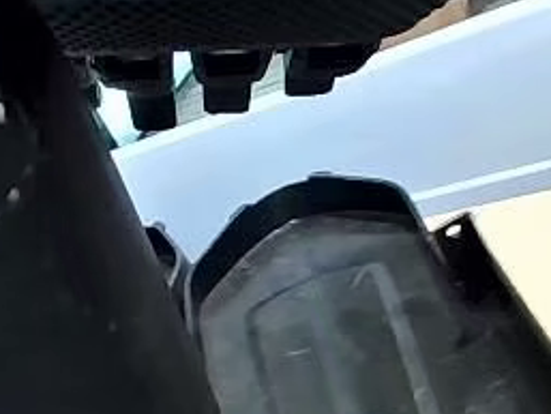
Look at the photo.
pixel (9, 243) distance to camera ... 2in.
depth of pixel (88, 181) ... 3in.
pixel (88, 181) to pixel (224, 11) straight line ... 1in.
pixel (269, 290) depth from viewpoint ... 12in.
